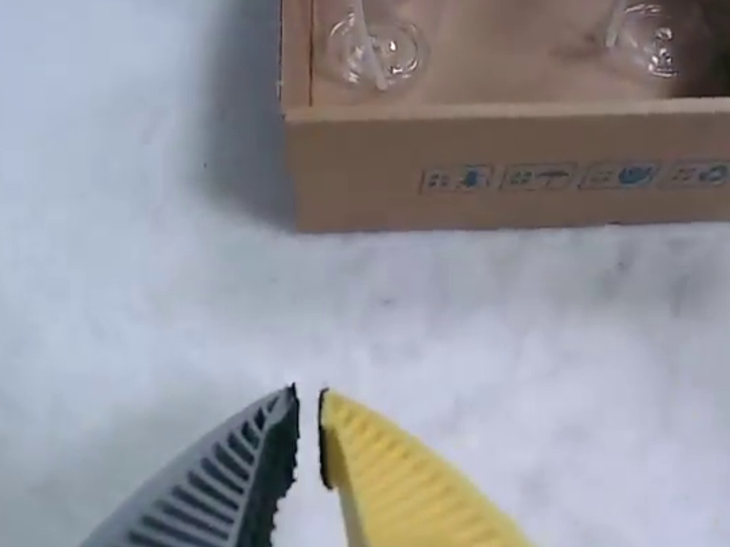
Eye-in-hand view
Is the cardboard box located at (360, 159) nearer to the point the photo was taken from than the spot at pixel (354, 45)? Answer yes or no.
=> Yes
I want the one farther from the camera, the spot at pixel (516, 59) or the spot at pixel (297, 336).
=> The spot at pixel (516, 59)
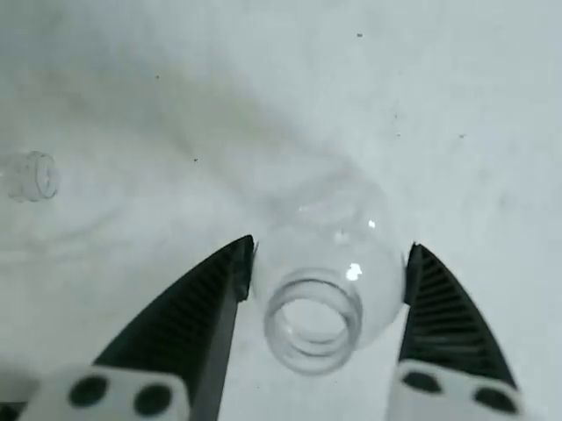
Is the spot at pixel (87, 189) nearer to the point the photo was taken from than the spot at pixel (471, 281)? Answer yes or no.
=> Yes
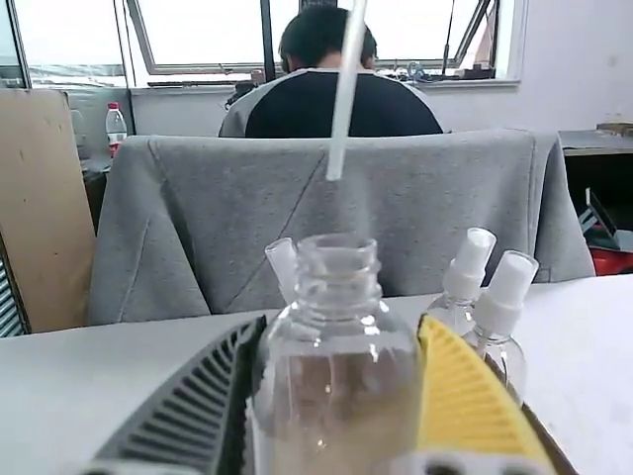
Is the spot at pixel (546, 30) nearer to the point the photo was taken from than the bottle located at (336, 376)? Answer yes or no.
=> No
